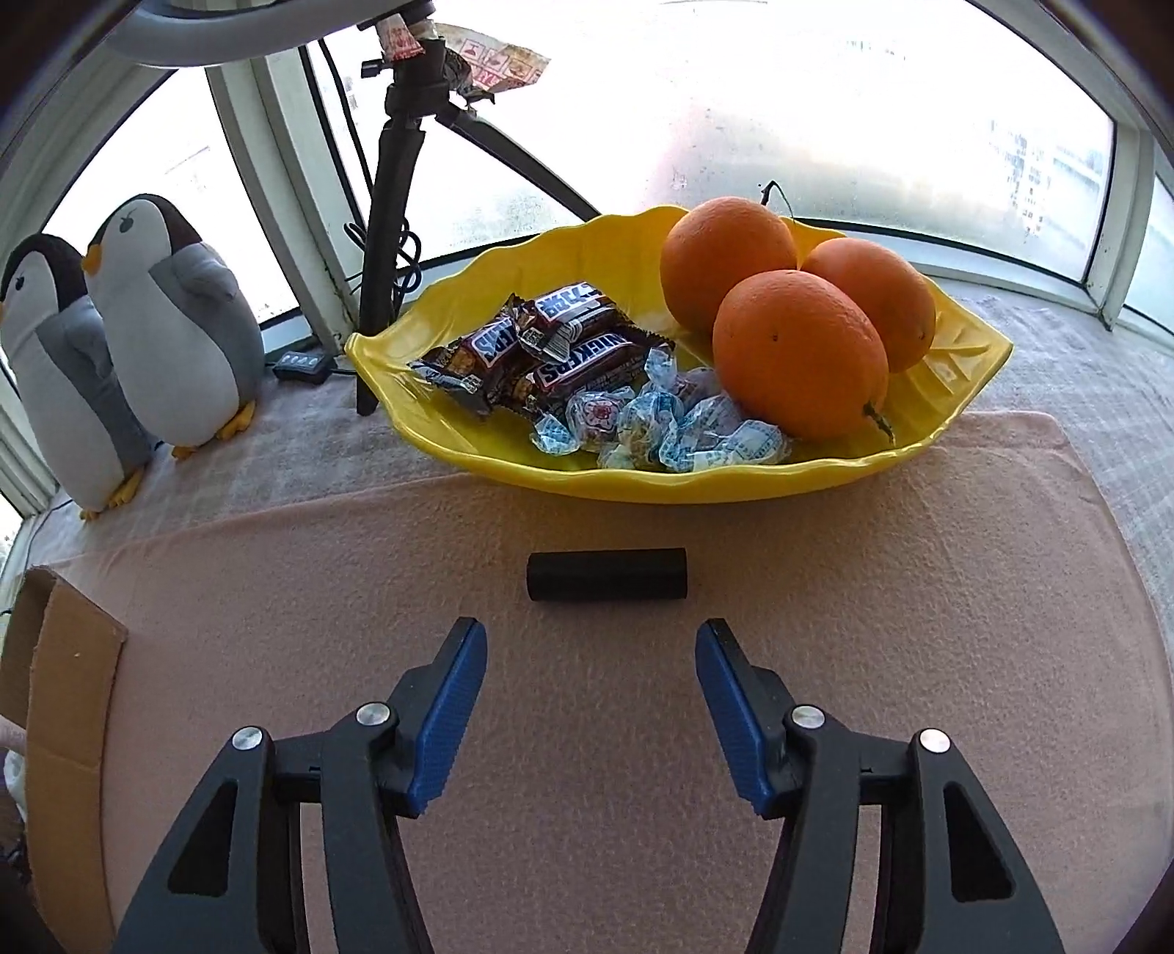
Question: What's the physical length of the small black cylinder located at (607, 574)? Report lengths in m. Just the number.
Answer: 0.05

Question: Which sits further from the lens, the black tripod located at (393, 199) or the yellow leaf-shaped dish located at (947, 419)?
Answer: black tripod

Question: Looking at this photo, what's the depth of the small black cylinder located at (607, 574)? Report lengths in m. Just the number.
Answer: 0.14

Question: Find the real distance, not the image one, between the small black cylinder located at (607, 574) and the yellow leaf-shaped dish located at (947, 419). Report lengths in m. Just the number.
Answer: 0.15

